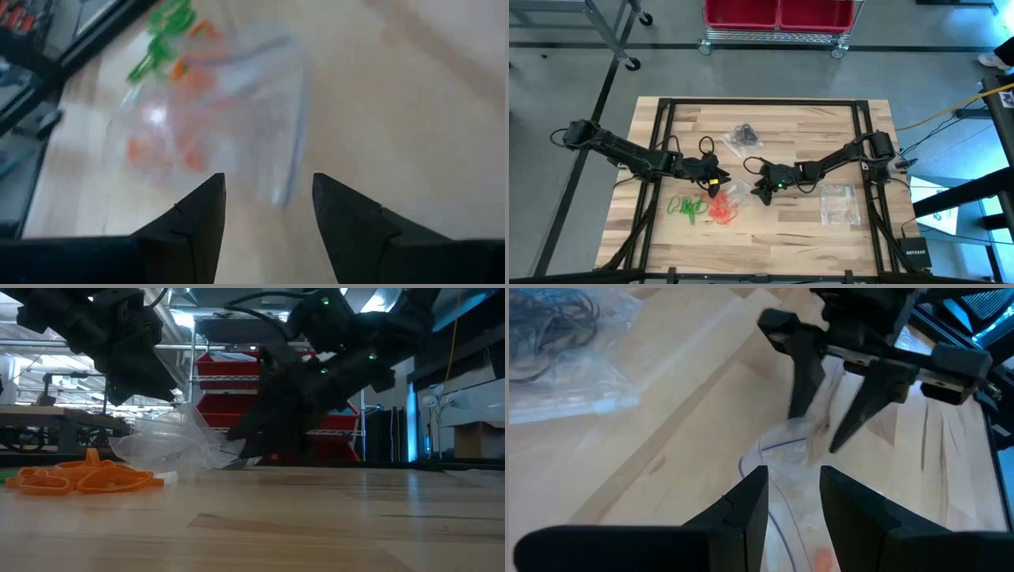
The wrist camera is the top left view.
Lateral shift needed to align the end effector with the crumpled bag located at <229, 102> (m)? left: 0.029 m
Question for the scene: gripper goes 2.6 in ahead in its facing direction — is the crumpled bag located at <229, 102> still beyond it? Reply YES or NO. YES
